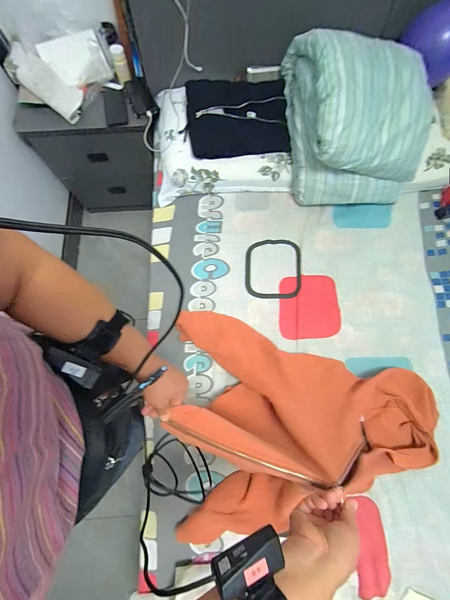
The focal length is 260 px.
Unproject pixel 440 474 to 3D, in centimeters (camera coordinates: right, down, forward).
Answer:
(55.3, 44.9, 67.4)

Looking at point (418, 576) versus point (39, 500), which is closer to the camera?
point (39, 500)

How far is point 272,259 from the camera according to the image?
83.3 cm

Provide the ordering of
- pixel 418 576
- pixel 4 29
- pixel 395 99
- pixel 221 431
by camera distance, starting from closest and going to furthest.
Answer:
1. pixel 221 431
2. pixel 418 576
3. pixel 395 99
4. pixel 4 29

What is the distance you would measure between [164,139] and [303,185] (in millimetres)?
504

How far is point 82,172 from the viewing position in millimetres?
1180

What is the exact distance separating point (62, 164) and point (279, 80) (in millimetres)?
931

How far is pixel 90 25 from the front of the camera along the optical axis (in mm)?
908

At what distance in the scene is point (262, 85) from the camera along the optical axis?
0.87 metres

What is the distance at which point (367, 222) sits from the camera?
34.46 inches

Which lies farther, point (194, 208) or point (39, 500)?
point (194, 208)

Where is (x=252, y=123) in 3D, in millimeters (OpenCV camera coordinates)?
(89, -574, 854)

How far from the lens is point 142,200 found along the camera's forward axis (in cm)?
138.0

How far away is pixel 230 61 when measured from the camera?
0.94m

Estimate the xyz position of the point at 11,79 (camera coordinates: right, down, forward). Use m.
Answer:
(-0.788, -0.813, 0.970)

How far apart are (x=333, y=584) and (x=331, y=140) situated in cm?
81.7

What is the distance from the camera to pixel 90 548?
3.416ft

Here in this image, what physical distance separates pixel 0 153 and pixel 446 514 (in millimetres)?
1908

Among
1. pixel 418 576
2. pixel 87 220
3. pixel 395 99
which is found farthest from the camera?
pixel 87 220

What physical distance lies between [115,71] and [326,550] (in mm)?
1432

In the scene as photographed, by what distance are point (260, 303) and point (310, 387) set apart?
26.8 cm

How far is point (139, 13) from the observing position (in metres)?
0.83

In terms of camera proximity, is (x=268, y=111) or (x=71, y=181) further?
(x=71, y=181)
